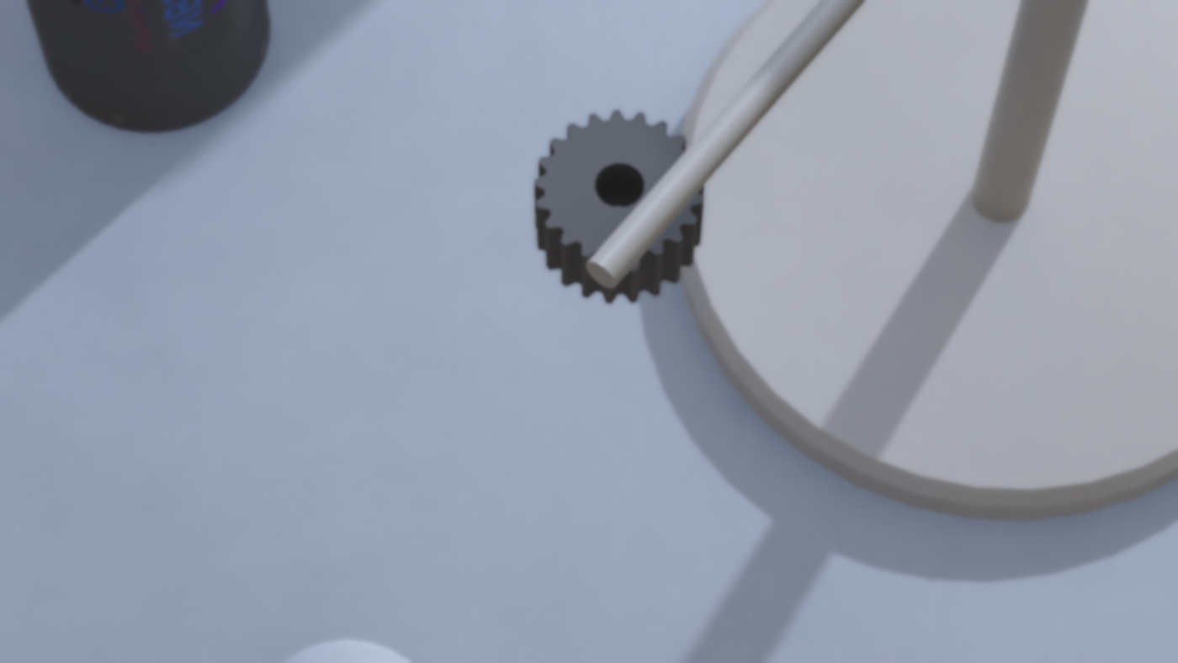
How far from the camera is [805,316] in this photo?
0.69m

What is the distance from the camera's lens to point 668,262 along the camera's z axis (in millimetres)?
479

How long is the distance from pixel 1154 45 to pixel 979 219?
0.201 ft

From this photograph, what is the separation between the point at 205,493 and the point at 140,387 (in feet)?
0.10

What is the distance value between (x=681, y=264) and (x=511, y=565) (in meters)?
0.20

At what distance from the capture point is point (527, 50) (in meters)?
0.73

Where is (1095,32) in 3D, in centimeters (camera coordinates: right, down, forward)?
(11.6, -6.9, 71.8)

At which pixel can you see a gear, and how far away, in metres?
[594, 194], 0.475 metres

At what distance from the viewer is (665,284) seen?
0.71m

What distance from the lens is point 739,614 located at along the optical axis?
0.68 m

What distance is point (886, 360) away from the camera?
2.245ft

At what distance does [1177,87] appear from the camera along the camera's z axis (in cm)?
71.3

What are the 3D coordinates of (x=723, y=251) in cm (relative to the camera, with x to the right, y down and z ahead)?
(3.0, -1.8, 69.5)

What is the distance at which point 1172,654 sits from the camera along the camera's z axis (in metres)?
0.67

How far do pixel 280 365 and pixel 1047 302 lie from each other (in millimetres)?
170
